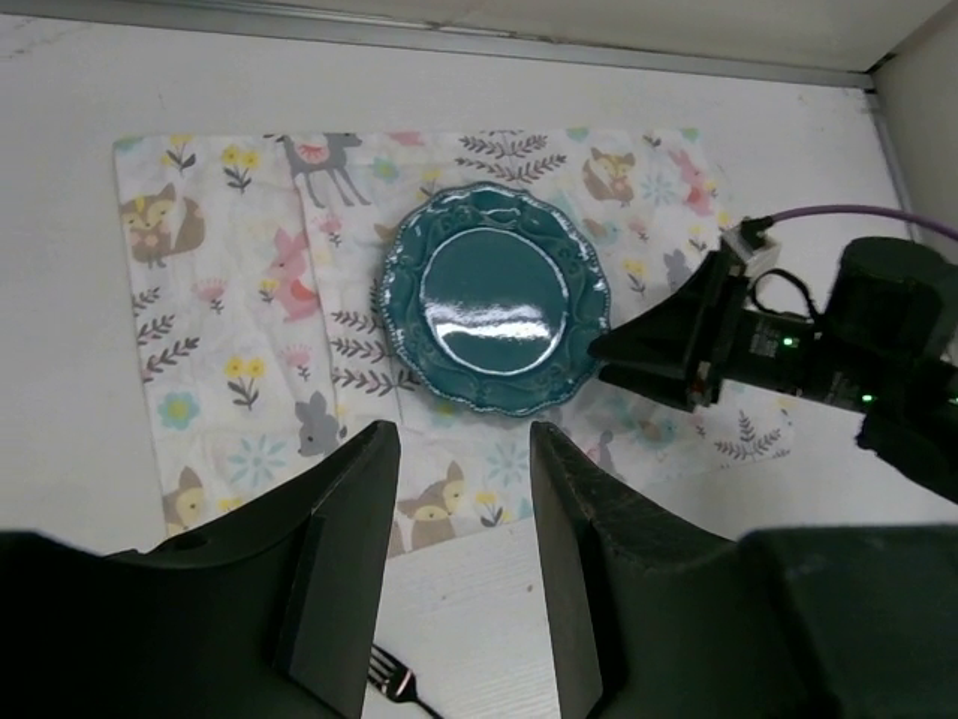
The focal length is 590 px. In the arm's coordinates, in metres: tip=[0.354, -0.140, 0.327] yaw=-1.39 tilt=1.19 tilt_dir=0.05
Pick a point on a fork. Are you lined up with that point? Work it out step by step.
Fork: pixel (391, 674)
Spot straight below the gripper: (348, 501)
Offset right in the picture ≈ 0.036 m
Offset up in the picture ≈ -0.120 m
Picture right, in the arm's axes = (cos(yaw), sin(yaw)) = (cos(-1.39), sin(-1.39)) = (0.180, -0.984)
Picture up, in the arm's axes = (-sin(yaw), cos(yaw)) = (0.984, 0.180)
Move = offset right * picture right + offset up * picture up = 0.036 * (0.180, -0.984) + (-0.120) * (0.984, 0.180) = (-0.112, -0.057) m
New position = tip + move = (0.354, -0.140) + (-0.112, -0.057) = (0.242, -0.197) m
Distance to move = sqrt((-0.112)^2 + (-0.057)^2) = 0.126 m
Lined up (within 0.02 m)? 0.126 >= 0.02, so no
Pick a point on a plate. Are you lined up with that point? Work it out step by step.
Plate: pixel (494, 288)
Spot straight below the gripper: (348, 501)
Offset right in the picture ≈ 0.112 m
Offset up in the picture ≈ 0.180 m
Picture right, in the arm's axes = (cos(yaw), sin(yaw)) = (cos(-1.39), sin(-1.39)) = (0.180, -0.984)
Picture up, in the arm's axes = (-sin(yaw), cos(yaw)) = (0.984, 0.180)
Move = offset right * picture right + offset up * picture up = 0.112 * (0.180, -0.984) + 0.180 * (0.984, 0.180) = (0.197, -0.078) m
New position = tip + move = (0.354, -0.140) + (0.197, -0.078) = (0.551, -0.218) m
Distance to move = sqrt(0.197^2 + (-0.078)^2) = 0.212 m
Lined up (within 0.02 m)? 0.212 >= 0.02, so no
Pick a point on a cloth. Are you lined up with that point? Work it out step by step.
Cloth: pixel (258, 238)
Spot straight below the gripper: (348, 501)
Offset right in the picture ≈ -0.082 m
Offset up in the picture ≈ 0.199 m
Picture right, in the arm's axes = (cos(yaw), sin(yaw)) = (cos(-1.39), sin(-1.39)) = (0.180, -0.984)
Picture up, in the arm's axes = (-sin(yaw), cos(yaw)) = (0.984, 0.180)
Move = offset right * picture right + offset up * picture up = -0.082 * (0.180, -0.984) + 0.199 * (0.984, 0.180) = (0.181, 0.117) m
New position = tip + move = (0.354, -0.140) + (0.181, 0.117) = (0.535, -0.023) m
Distance to move = sqrt(0.181^2 + 0.117^2) = 0.216 m
Lined up (within 0.02 m)? 0.216 >= 0.02, so no
